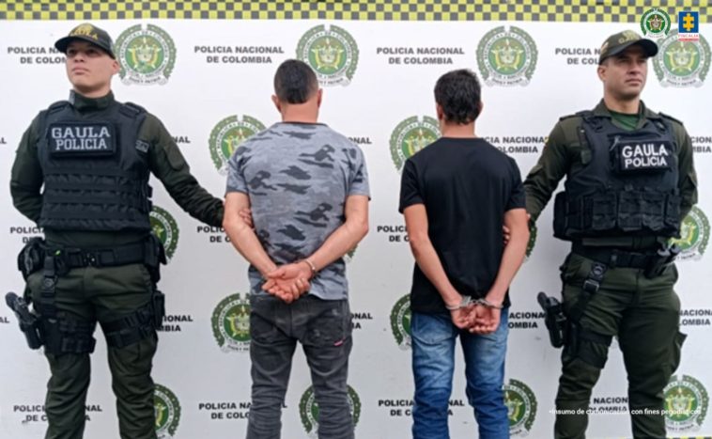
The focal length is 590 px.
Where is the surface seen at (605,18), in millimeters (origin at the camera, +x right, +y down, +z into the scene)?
(1373, -1107, 3252)

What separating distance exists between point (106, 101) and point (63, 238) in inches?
25.2

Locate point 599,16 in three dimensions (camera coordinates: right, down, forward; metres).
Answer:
(1.34, -1.12, 3.25)

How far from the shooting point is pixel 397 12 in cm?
318

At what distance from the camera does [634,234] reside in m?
2.73

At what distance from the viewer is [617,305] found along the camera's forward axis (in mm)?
2719

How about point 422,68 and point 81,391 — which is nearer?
point 81,391

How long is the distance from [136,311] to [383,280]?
1306 millimetres

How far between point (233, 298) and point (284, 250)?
3.60ft

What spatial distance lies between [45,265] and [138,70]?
116cm

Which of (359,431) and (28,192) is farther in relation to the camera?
(359,431)

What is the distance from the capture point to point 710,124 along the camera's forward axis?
10.8ft

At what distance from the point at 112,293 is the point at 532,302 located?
2180 millimetres

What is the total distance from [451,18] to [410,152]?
76 cm

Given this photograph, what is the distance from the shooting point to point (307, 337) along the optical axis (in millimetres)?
2322

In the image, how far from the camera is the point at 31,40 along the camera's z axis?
10.2ft

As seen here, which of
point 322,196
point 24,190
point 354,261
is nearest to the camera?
point 322,196

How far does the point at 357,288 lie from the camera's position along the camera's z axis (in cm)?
327

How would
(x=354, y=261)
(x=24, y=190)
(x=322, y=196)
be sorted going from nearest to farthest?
(x=322, y=196), (x=24, y=190), (x=354, y=261)

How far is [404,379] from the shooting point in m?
3.30

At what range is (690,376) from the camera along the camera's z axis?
3.38 m

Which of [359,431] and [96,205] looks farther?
[359,431]

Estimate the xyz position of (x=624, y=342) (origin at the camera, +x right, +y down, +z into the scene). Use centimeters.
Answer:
(128, 59, 281)
